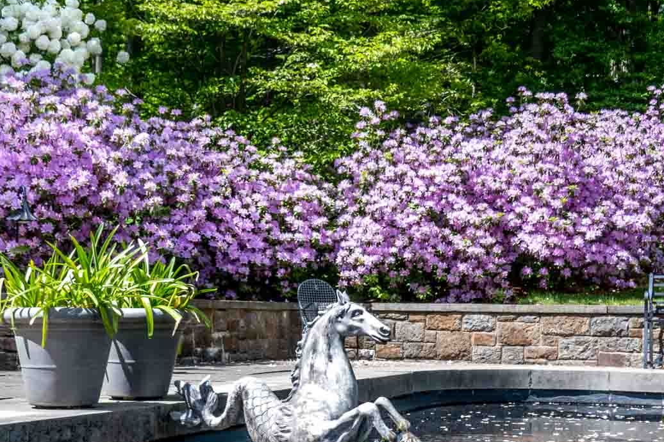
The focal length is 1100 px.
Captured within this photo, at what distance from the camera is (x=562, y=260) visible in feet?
44.1

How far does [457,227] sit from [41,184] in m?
5.24

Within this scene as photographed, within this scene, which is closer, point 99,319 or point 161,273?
point 99,319

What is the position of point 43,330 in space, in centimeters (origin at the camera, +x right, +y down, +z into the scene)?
(-151, 57, 575)

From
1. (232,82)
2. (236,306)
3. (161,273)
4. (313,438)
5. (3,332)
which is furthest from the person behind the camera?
(232,82)

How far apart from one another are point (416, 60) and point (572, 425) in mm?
10170

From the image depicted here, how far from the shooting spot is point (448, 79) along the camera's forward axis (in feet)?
61.2

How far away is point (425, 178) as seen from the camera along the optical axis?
13.6m

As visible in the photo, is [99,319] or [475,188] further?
[475,188]

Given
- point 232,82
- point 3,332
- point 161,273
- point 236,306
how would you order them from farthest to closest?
1. point 232,82
2. point 236,306
3. point 3,332
4. point 161,273

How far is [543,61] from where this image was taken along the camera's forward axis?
72.8ft

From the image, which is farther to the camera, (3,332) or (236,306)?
(236,306)

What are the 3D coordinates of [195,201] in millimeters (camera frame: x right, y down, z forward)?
(-1479, -211, 11930)

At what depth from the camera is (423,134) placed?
14.7m

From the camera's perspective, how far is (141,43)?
18.8m

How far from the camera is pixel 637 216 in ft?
44.4

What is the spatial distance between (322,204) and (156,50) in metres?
4.85

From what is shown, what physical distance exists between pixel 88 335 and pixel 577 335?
7.58 metres

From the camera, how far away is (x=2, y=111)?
34.4 feet

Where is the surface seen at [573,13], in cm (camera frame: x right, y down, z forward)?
(485, -416, 2218)

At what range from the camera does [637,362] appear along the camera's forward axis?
478 inches

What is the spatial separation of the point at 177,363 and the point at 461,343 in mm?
3709

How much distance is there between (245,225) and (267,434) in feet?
21.0
